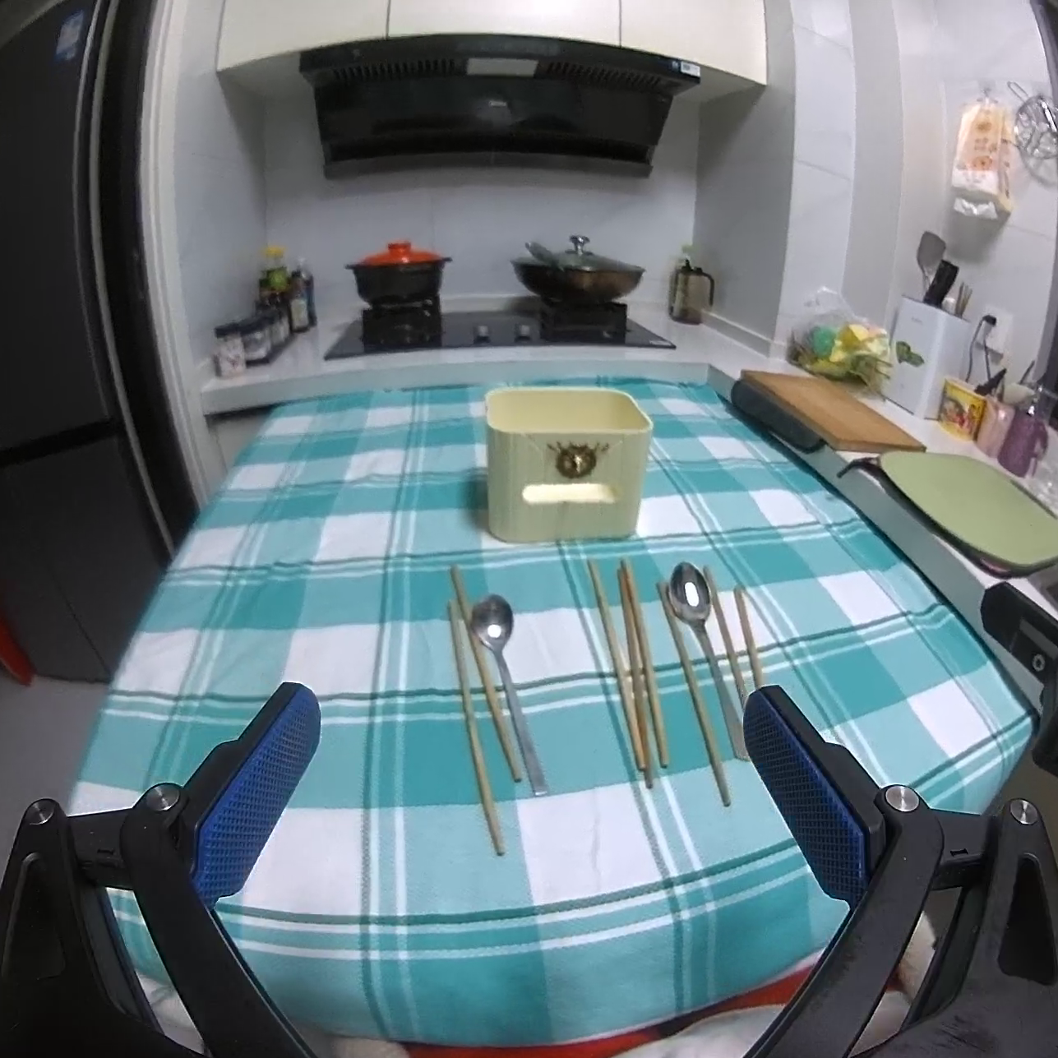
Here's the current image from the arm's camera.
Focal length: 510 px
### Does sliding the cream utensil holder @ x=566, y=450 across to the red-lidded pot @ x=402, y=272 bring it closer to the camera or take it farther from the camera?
farther

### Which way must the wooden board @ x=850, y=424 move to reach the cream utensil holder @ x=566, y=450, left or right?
left

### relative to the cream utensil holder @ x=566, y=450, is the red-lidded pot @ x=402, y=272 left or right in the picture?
left

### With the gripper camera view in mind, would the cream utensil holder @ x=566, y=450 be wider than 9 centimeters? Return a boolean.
true

